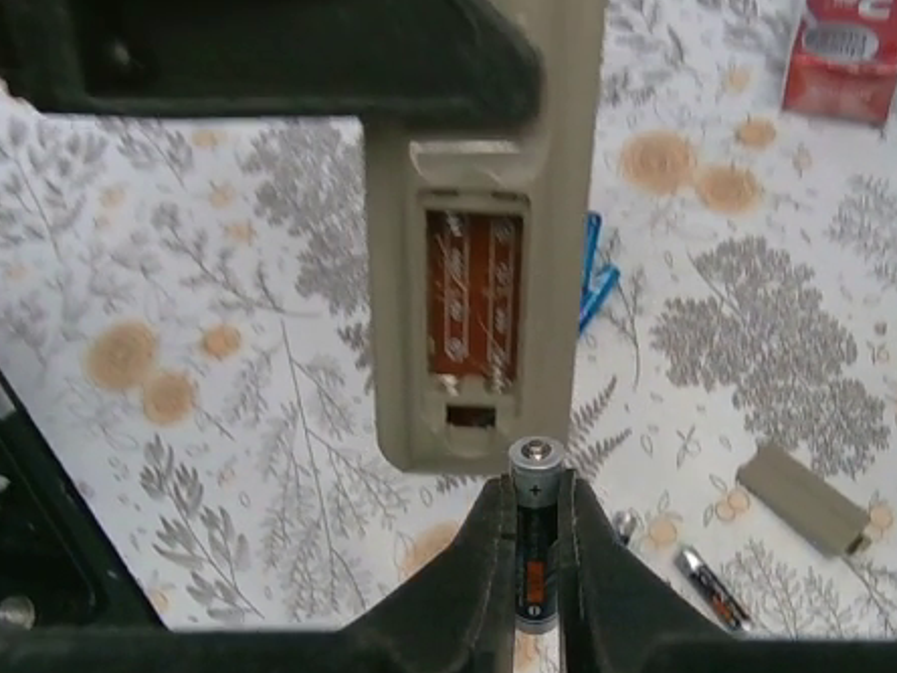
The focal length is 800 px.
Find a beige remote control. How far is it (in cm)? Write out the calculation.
Pixel: (473, 215)
Endpoints: (366, 175), (586, 194)
Apparent size = sqrt((586 - 366)**2 + (194 - 175)**2) = 221 px
Real size ~ 4.6 cm
Distance = focal length * real size / apparent size = 800 * 4.6 / 221 = 16.7 cm
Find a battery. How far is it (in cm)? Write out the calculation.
Pixel: (536, 457)
Endpoints: (537, 437), (537, 631)
Apparent size = 631 - 437 = 194 px
Real size ~ 3.4 cm
Distance = focal length * real size / apparent size = 800 * 3.4 / 194 = 14.0 cm
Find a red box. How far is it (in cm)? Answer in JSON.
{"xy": [851, 49], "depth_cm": 39.1}
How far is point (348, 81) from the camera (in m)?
0.145
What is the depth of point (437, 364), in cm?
18.8
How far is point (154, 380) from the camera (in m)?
0.411
